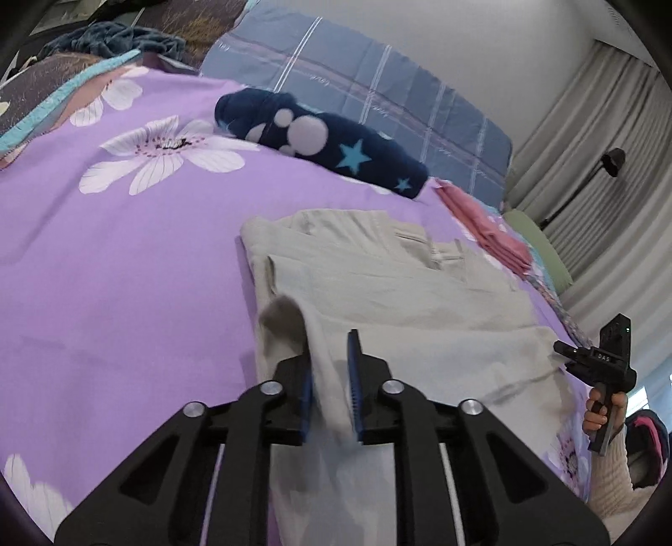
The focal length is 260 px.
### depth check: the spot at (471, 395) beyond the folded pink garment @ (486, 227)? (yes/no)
No

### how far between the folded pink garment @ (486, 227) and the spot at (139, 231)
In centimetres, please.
About 52.5 centimetres

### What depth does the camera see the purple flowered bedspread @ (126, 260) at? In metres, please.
About 0.135 metres

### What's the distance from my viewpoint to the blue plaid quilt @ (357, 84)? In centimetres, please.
About 74.4 centimetres

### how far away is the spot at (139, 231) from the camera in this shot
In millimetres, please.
About 154 millimetres

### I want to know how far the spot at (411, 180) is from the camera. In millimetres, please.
About 402 millimetres

